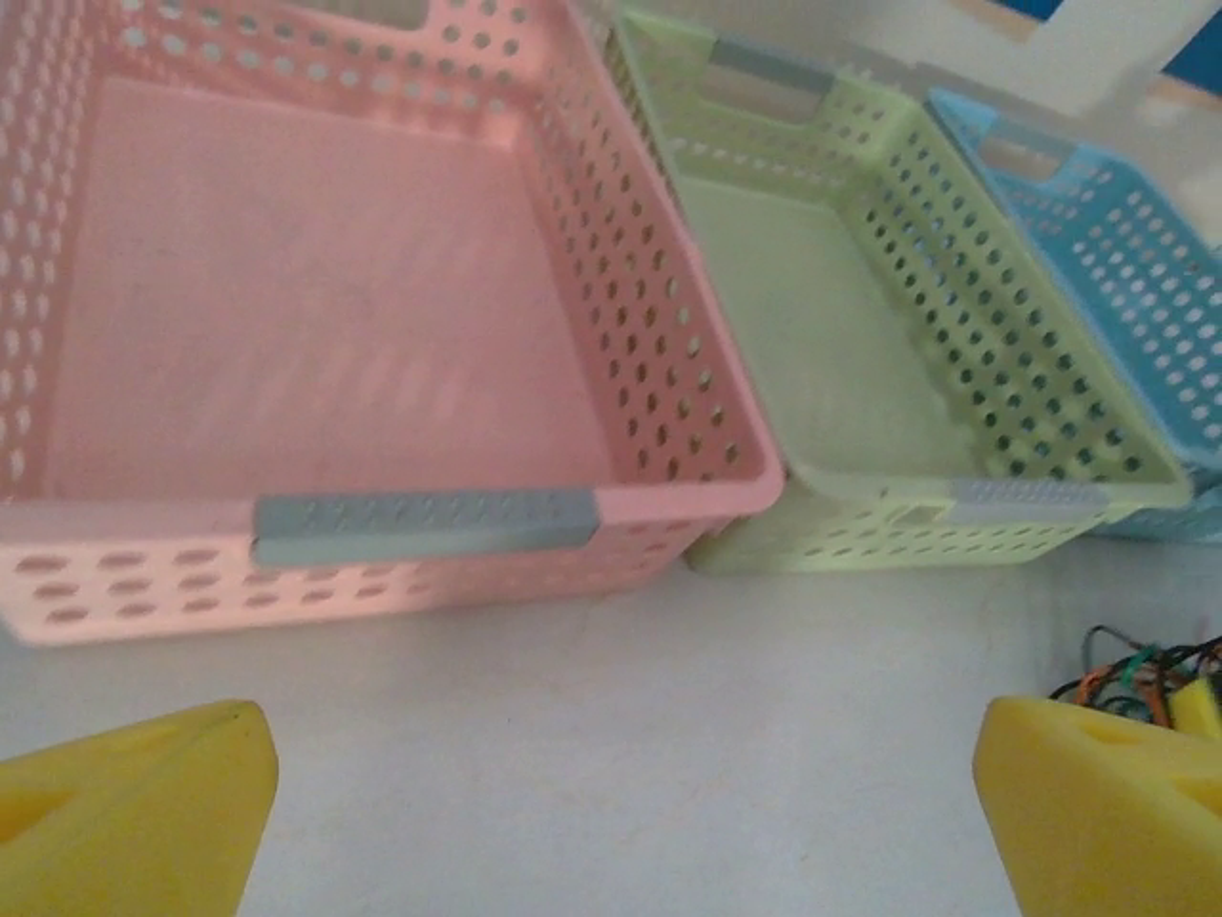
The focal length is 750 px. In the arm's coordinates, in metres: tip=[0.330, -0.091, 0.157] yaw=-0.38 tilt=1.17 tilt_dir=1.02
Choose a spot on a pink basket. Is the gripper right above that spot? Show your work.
Pink basket: at (367, 342)
Where the gripper would land: (423, 914)
Error right in the image ≈ -0.054 m
Error up in the image ≈ 0.191 m
Image right, in the arm's axes = (cos(yaw), sin(yaw)) = (cos(-0.38), sin(-0.38)) = (0.929, -0.371)
Image up, in the arm's axes = (-sin(yaw), cos(yaw)) = (0.371, 0.929)
Move = error right × image right + error up × image up = -0.054 × (0.929, -0.371) + 0.191 × (0.371, 0.929) = (0.021, 0.197) m
Target = tip + move = (0.330, -0.091) + (0.021, 0.197) = (0.351, 0.106) m
Length of the move = √(0.021² + 0.197²) = 0.198 m
Lined up (within 0.02 m)? 0.198 ≥ 0.02, so no
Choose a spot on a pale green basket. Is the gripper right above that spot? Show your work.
Pale green basket: at (951, 419)
Where the gripper would land: (423, 914)
Error right in the image ≈ 0.249 m
Error up in the image ≈ 0.246 m
Image right, in the arm's axes = (cos(yaw), sin(yaw)) = (cos(-0.38), sin(-0.38)) = (0.929, -0.371)
Image up, in the arm's axes = (-sin(yaw), cos(yaw)) = (0.371, 0.929)
Move = error right × image right + error up × image up = 0.249 × (0.929, -0.371) + 0.246 × (0.371, 0.929) = (0.323, 0.136) m
Target = tip + move = (0.330, -0.091) + (0.323, 0.136) = (0.653, 0.045) m
Length of the move = √(0.323² + 0.136²) = 0.350 m
Lined up (within 0.02 m)? 0.350 ≥ 0.02, so no
